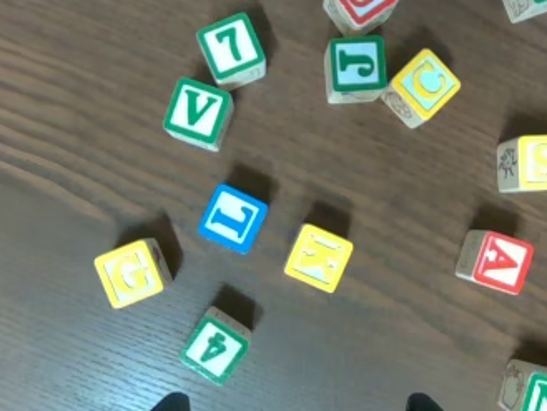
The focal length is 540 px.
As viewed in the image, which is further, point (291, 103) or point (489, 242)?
point (291, 103)

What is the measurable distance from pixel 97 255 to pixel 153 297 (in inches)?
1.65

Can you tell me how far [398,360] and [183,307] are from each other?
0.443ft

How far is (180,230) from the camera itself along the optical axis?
0.33 metres

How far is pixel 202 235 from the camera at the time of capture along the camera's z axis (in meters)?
0.33

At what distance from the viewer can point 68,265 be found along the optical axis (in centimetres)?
32.6

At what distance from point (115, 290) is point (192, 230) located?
5.8 cm

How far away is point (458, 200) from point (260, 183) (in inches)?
4.80

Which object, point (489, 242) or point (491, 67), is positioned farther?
point (491, 67)

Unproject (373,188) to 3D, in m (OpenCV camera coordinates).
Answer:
(0.061, -0.010, 0.329)

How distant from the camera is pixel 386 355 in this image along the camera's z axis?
12.83 inches

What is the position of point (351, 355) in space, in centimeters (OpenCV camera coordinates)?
(4.8, 9.2, 32.6)

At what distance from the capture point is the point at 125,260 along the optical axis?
296mm

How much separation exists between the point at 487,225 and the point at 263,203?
0.14m

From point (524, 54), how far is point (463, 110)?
53 mm

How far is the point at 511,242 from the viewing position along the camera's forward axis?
299 millimetres

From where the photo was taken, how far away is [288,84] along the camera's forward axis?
13.03 inches

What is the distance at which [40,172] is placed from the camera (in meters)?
0.33

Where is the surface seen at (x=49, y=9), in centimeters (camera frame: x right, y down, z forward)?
(-13.4, -11.7, 33.1)

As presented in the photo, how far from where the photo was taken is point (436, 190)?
33.0cm
